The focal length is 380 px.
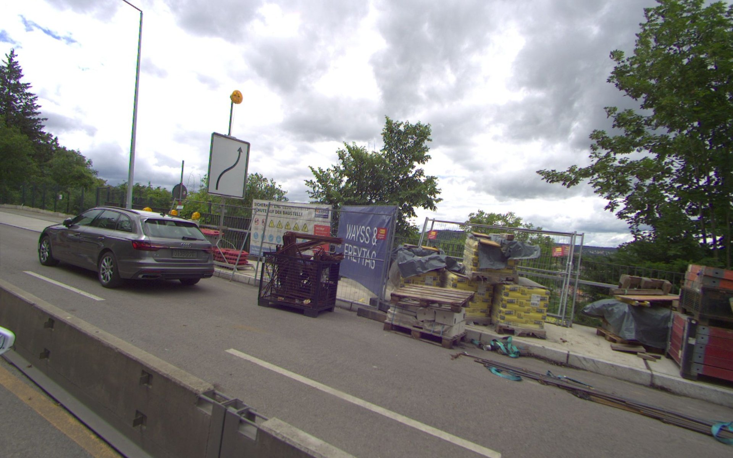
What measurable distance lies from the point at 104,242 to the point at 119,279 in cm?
76

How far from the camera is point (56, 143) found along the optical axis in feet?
239

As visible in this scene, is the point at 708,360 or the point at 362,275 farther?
the point at 362,275

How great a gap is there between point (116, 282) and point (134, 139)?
44.4ft

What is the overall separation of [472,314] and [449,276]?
0.77 m

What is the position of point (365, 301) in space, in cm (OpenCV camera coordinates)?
(-4, 126, 787)

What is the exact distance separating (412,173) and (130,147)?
1339cm

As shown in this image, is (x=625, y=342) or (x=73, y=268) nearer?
(x=625, y=342)

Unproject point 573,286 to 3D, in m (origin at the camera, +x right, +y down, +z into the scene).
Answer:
(4.31, 0.96, 7.90)

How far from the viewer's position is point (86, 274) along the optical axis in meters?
7.98

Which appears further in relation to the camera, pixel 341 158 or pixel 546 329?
pixel 341 158

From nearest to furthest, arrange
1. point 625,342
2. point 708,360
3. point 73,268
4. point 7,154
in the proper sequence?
point 708,360 < point 625,342 < point 73,268 < point 7,154

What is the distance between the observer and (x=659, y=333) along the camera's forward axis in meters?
6.23

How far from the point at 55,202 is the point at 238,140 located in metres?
25.4

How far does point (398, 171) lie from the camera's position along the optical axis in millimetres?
12699

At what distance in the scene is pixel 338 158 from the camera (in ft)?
42.8

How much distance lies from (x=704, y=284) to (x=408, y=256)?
4.37 m

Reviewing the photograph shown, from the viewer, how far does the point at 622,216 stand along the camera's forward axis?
395 inches

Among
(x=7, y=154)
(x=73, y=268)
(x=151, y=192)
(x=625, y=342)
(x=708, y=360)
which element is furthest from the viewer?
(x=7, y=154)

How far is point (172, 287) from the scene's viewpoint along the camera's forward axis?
775 cm

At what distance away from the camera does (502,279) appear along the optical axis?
6.53 meters

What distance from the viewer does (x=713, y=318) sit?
501cm

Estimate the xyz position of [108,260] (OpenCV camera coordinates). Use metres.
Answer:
(-4.75, 0.37, 6.90)
